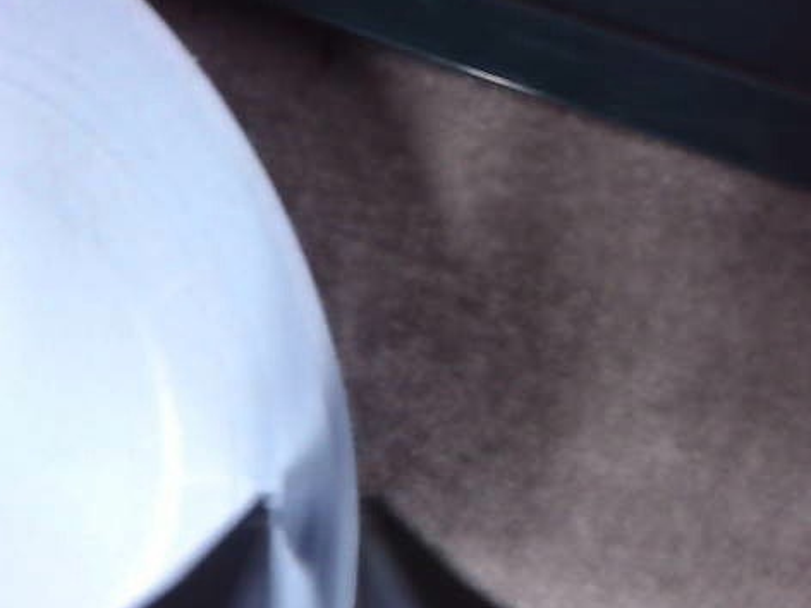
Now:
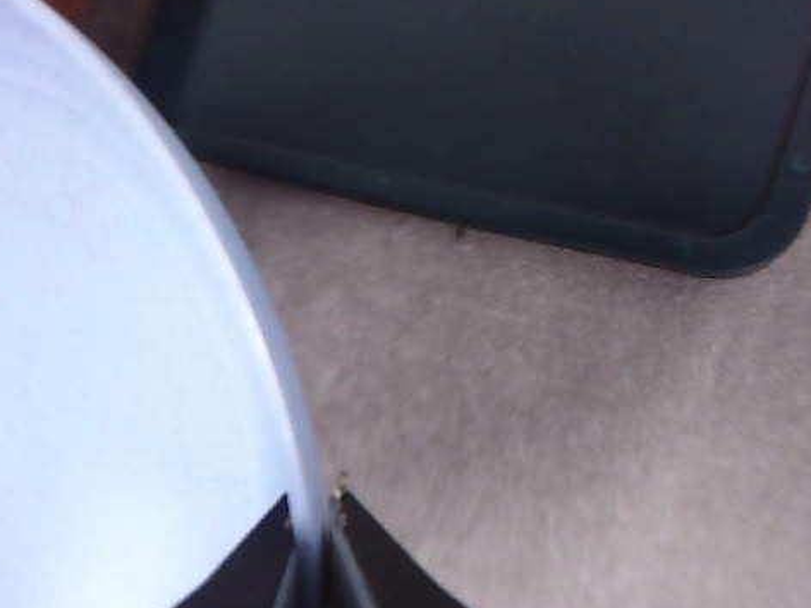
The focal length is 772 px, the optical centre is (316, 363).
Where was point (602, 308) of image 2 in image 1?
[635, 281]
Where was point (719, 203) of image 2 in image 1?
out of view
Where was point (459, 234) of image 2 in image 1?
[326, 64]
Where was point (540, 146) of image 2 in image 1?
out of view
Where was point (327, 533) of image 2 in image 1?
on the gripper
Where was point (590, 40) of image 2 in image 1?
out of view
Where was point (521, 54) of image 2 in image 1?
out of view
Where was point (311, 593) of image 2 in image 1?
on the gripper
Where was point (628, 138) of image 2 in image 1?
out of view
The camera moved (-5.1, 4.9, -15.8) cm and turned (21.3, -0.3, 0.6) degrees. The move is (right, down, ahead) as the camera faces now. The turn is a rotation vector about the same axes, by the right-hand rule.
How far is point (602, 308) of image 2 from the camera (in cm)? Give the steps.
In image 1: (635, 281)
Lens distortion: small
With the camera's turn undone = (635, 281) rotated by (-21.3, 0.3, -0.6) degrees = (650, 570)
Shift in y = 570 - 308 = 262 px
Pixels from centre = 570 - 363 = 207 px
Depth = (focal length × move down - pixels from centre × move ahead) / shift = (772 × 4.9 - 207 × (-15.8)) / 262 = (3782.8 - (-3270.6)) / 262 = 7053.4 / 262 = 26.9 cm
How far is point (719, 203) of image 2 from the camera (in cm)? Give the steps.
In image 1: out of view, so can't triangulate
Estimated depth ≈ 25.6 cm
